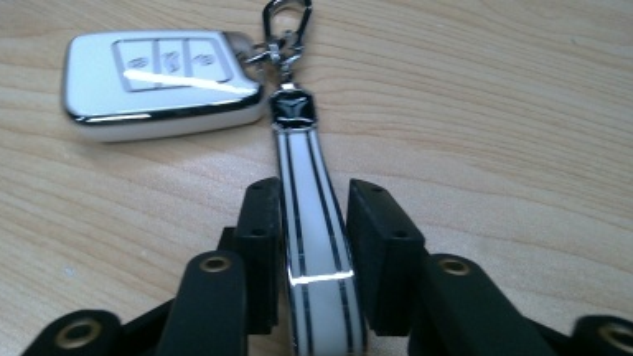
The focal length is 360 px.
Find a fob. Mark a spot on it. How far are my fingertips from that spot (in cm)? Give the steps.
Where the fingertips would meet: pixel (312, 218), depth ~ 11.2 cm
Fob: pixel (160, 83), depth ~ 11.8 cm
Ahead = object depth - fingertip depth = 11.8 - 11.2 = 0.6 cm
Right of the fingertips ~ -5.0 cm
Down from the fingertips ~ -4.4 cm
Distance = sqrt(ahead**2 + right**2 + down**2) = sqrt(0.6**2 + (-5.0)**2 + (-4.4)**2) = 6.7 cm
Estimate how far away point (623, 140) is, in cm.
13.1
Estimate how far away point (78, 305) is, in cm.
10.3
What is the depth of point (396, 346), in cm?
10.1
